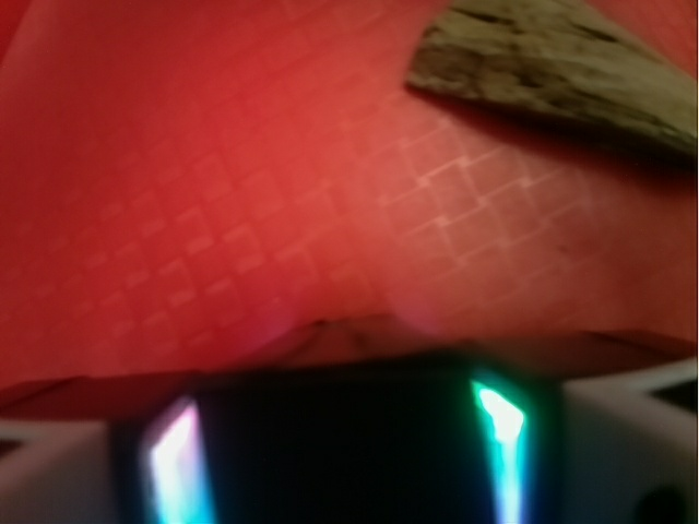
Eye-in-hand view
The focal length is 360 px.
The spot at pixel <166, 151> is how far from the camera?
approximately 2.9 inches
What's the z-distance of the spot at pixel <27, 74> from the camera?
approximately 3.1 inches
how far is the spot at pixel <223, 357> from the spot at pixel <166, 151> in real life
approximately 1.7 inches
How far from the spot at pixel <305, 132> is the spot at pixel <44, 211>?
approximately 2.5 inches
